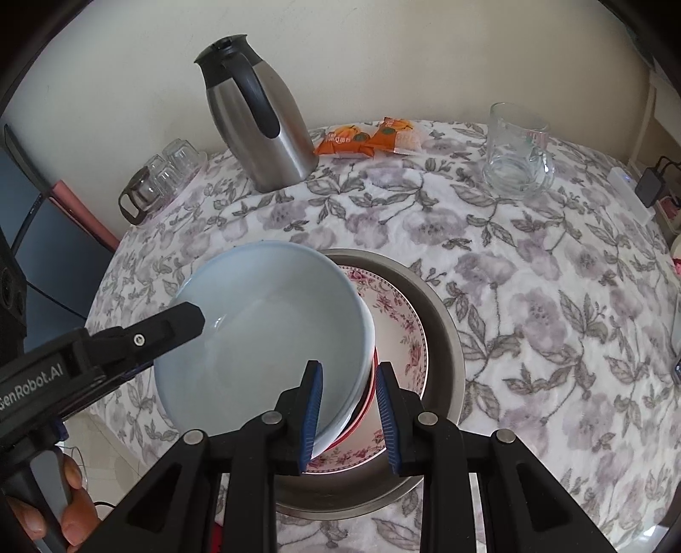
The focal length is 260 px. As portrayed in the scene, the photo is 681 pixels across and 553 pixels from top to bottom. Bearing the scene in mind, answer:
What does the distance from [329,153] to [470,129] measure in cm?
26.4

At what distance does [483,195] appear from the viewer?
0.935 feet

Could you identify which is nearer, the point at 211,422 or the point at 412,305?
the point at 211,422

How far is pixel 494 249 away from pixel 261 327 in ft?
0.83

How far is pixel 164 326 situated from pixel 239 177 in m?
0.46

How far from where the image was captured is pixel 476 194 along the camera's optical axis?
0.29 m

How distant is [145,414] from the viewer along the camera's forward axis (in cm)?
27.7

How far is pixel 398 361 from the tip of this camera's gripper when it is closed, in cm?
8.5

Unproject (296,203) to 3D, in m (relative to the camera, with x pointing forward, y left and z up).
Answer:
(0.358, 0.071, 0.140)

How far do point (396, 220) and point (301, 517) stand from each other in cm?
31.8

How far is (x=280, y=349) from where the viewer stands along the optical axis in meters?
0.14

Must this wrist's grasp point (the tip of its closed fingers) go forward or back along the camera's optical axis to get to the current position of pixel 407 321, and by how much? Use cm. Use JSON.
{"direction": "forward", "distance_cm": 7.4}

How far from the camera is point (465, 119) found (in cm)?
39.9

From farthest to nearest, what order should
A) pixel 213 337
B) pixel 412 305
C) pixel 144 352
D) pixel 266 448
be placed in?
pixel 412 305, pixel 213 337, pixel 144 352, pixel 266 448

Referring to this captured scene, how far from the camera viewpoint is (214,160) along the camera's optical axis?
21.37 inches

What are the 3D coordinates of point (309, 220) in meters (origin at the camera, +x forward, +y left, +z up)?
(0.343, 0.049, 0.108)

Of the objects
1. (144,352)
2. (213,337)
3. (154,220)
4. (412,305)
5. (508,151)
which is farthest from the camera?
(154,220)

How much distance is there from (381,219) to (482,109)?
0.36 m

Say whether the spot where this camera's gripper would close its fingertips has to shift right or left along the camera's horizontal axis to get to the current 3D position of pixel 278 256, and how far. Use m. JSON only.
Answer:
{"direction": "left", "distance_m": 0.037}

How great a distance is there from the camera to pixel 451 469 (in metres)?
0.05

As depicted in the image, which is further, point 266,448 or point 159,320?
point 159,320

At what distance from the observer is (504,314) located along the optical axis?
0.23 m

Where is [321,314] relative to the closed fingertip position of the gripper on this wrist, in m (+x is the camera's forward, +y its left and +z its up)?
(0.005, 0.013, 0.029)

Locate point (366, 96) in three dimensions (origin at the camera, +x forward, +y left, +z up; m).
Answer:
(0.407, -0.042, 0.407)

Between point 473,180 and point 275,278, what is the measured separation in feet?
1.01

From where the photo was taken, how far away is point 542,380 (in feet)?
0.62

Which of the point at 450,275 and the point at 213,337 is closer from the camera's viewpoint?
the point at 213,337
